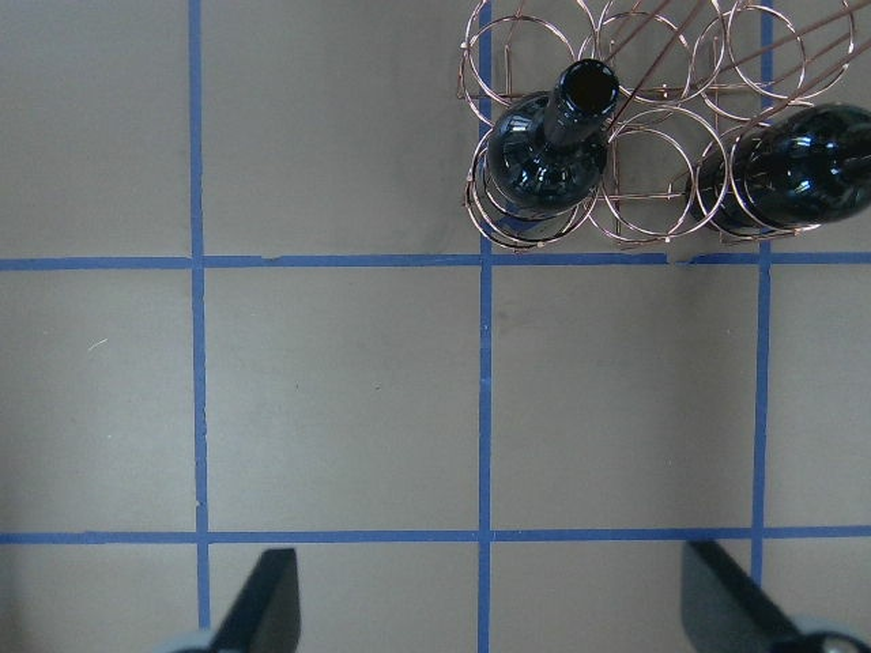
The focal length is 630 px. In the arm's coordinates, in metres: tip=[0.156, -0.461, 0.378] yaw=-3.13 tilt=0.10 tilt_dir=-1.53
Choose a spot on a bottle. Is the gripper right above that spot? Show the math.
Bottle: pixel (549, 143)
Where the gripper would land: (456, 395)
Offset right in the image ≈ 0.049 m
Offset up in the image ≈ 0.157 m
Image right, in the arm's axes = (cos(yaw), sin(yaw)) = (cos(-3.13), sin(-3.13)) = (-1.000, -0.012)
Image up, in the arm's axes = (-sin(yaw), cos(yaw)) = (0.012, -1.000)
Move = offset right × image right + offset up × image up = 0.049 × (-1.000, -0.012) + 0.157 × (0.012, -1.000) = (-0.047, -0.158) m
Target = tip + move = (0.156, -0.461) + (-0.047, -0.158) = (0.109, -0.619) m
Length of the move = √((-0.047)² + (-0.158)²) = 0.165 m
Lined up (within 0.02 m)? 0.165 ≥ 0.02, so no
